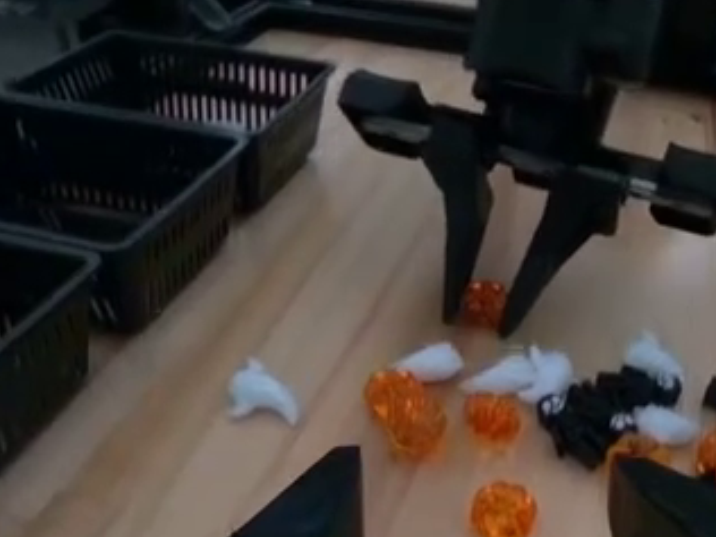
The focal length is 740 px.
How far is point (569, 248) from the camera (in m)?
0.317
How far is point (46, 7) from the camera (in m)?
2.013
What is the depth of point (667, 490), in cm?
9.3
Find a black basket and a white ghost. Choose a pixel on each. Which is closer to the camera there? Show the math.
Black basket: pixel (66, 175), depth ~ 39.1 cm
White ghost: pixel (257, 390), depth ~ 28.5 cm
Comparison: 28.5 < 39.1
Answer: white ghost
